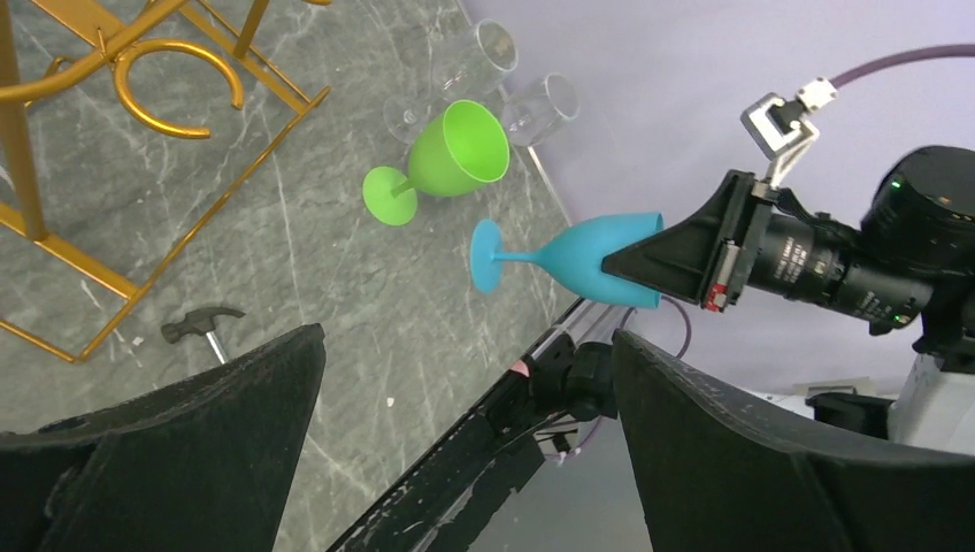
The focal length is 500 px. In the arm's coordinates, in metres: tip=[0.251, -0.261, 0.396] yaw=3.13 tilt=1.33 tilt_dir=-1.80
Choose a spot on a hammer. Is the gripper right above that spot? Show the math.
Hammer: at (198, 324)
Where the gripper would land: (183, 414)
Error right in the image: about -0.006 m (as if seen from straight overhead; perspective puts the point's pixel right of the landing spot)
Error up in the image: about 0.074 m
Image right, in the arm's axes = (cos(yaw), sin(yaw)) = (cos(3.13), sin(3.13)) = (-1.000, 0.012)
Image up, in the arm's axes = (-sin(yaw), cos(yaw)) = (-0.012, -1.000)
Move = error right * image right + error up * image up = -0.006 * (-1.000, 0.012) + 0.074 * (-0.012, -1.000) = (0.005, -0.074) m
New position = tip + move = (0.251, -0.261) + (0.005, -0.074) = (0.256, -0.335) m
Length of the move = sqrt(0.005^2 + (-0.074)^2) = 0.074 m
Lined up (within 0.02 m)? 0.074 >= 0.02, so no
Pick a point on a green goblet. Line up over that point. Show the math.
Green goblet: at (461, 171)
Where the gripper would land: (183, 414)
Error right in the image: about 0.152 m
Error up in the image: about 0.220 m
Image right, in the arm's axes = (cos(yaw), sin(yaw)) = (cos(3.13), sin(3.13)) = (-1.000, 0.012)
Image up, in the arm's axes = (-sin(yaw), cos(yaw)) = (-0.012, -1.000)
Move = error right * image right + error up * image up = 0.152 * (-1.000, 0.012) + 0.220 * (-0.012, -1.000) = (-0.155, -0.218) m
New position = tip + move = (0.251, -0.261) + (-0.155, -0.218) = (0.096, -0.479) m
Length of the move = sqrt((-0.155)^2 + (-0.218)^2) = 0.267 m
Lined up to begin with (within 0.02 m)? 0.267 >= 0.02, so no
